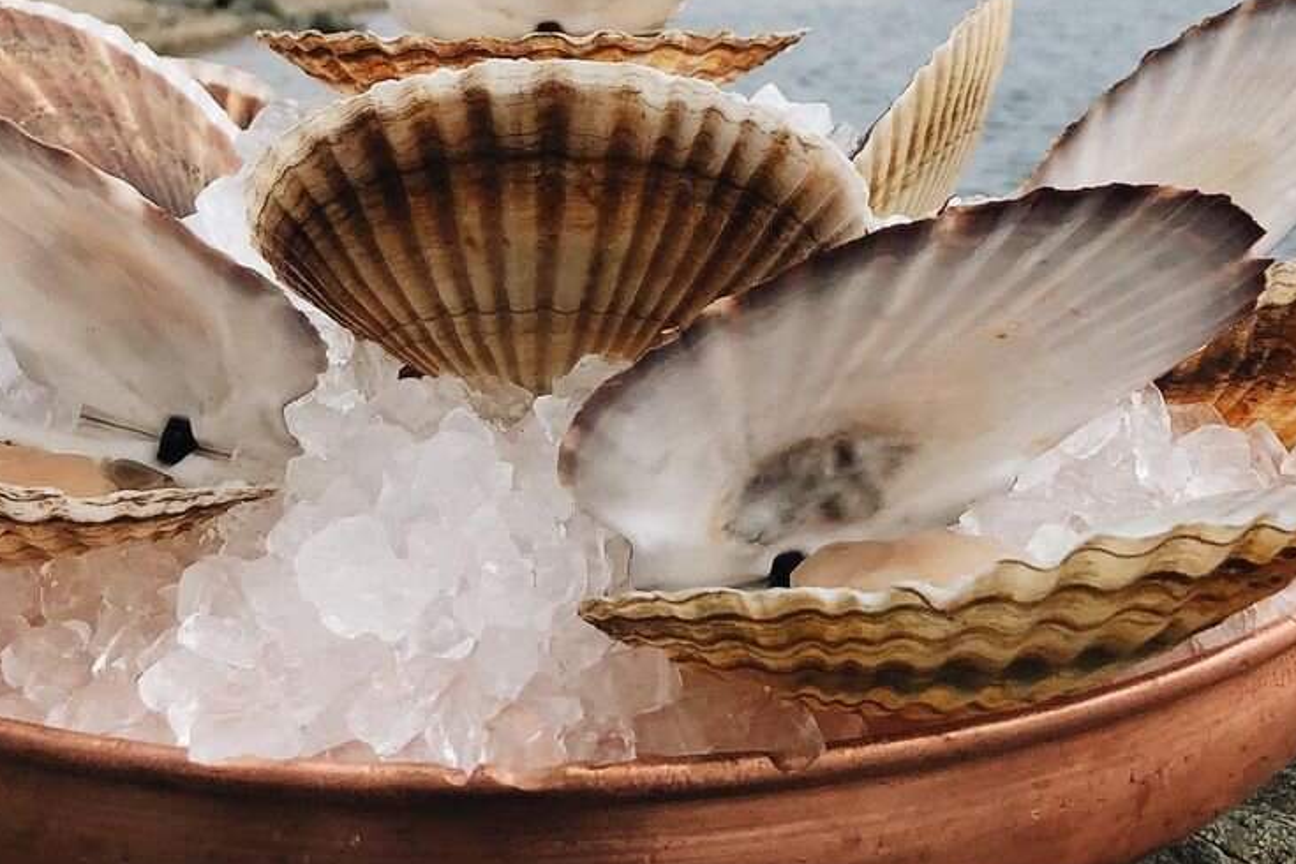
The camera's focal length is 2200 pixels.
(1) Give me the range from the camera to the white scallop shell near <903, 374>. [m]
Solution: ~0.431 m.
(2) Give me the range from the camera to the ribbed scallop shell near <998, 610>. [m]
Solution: ~0.389 m.
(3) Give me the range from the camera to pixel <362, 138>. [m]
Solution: ~0.449 m.
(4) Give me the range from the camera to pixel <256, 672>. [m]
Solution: ~0.425 m.
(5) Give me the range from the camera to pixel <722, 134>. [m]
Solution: ~0.450 m.
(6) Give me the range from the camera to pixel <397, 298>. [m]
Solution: ~0.480 m.
